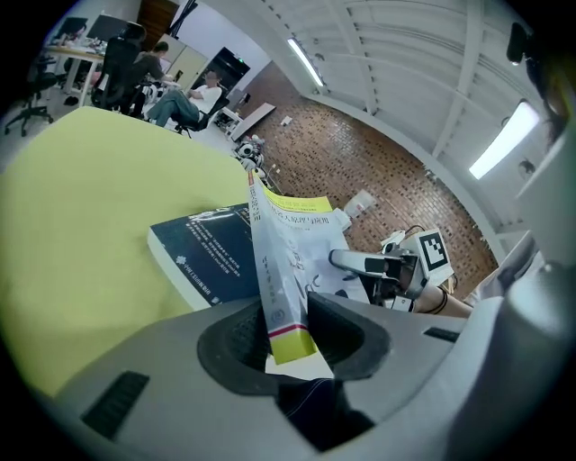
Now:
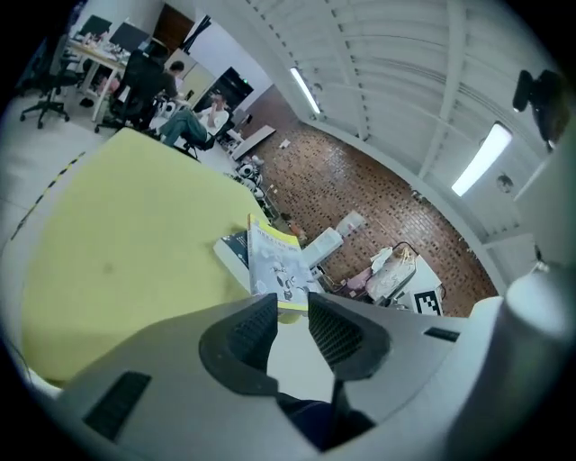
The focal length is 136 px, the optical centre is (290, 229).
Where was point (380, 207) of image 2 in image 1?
[391, 187]
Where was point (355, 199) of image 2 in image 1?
[364, 177]
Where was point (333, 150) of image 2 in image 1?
[339, 125]
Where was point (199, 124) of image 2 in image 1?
[189, 103]
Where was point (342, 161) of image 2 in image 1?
[349, 137]
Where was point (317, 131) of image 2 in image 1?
[320, 106]
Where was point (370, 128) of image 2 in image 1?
[379, 101]
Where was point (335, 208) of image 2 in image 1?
[342, 187]
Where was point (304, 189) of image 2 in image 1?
[309, 168]
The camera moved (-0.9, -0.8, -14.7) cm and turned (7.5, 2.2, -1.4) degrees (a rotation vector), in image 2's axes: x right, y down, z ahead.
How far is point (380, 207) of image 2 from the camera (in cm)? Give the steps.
Same point in image 1: (391, 187)
Lens distortion: too large to triangulate
Depth by eye ≈ 218.5 cm
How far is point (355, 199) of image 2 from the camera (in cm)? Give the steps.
Same point in image 1: (364, 177)
Lens distortion: too large to triangulate
Depth by eye ≈ 244.6 cm
